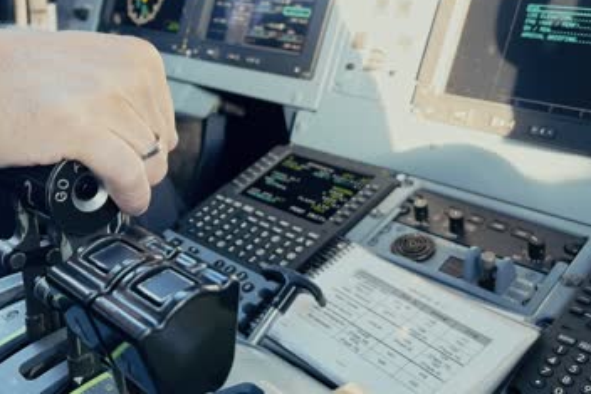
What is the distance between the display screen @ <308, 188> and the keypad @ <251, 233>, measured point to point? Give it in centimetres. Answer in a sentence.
Between the display screen @ <308, 188> and the keypad @ <251, 233>, the distance is 6.8 centimeters.
